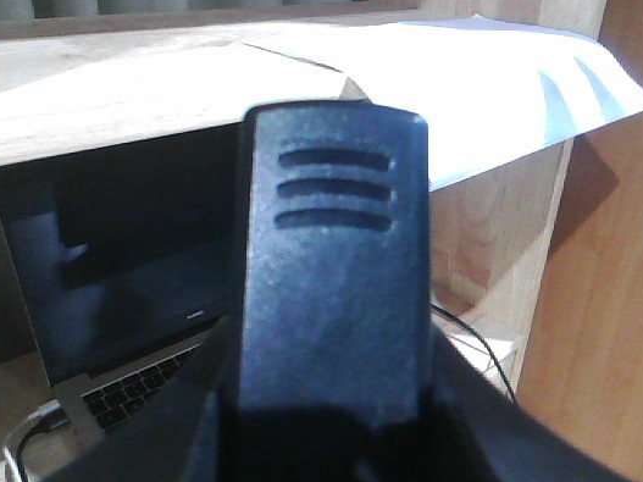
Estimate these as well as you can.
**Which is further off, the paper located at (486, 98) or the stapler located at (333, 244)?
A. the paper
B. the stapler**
A. the paper

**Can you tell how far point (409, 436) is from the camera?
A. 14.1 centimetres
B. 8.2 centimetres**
B. 8.2 centimetres

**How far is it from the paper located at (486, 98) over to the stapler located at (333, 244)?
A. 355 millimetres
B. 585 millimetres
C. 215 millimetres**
A. 355 millimetres

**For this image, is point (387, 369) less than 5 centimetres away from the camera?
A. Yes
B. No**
B. No

